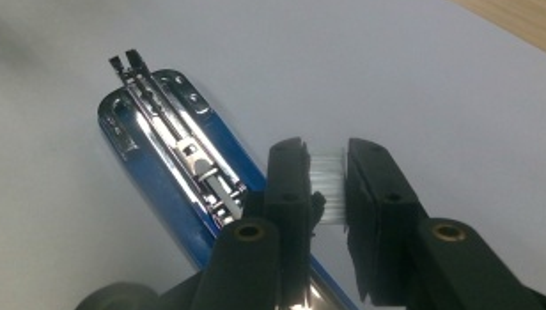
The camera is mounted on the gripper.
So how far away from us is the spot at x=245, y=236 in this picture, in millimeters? 72 mm.
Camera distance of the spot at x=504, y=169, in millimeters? It's about 203 mm away.
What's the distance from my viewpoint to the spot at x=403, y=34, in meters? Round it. I'd estimate 0.27 m.
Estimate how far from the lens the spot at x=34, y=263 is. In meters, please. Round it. 0.19 m.
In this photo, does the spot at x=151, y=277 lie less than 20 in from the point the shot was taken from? Yes.
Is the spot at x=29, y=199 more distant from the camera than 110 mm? Yes.
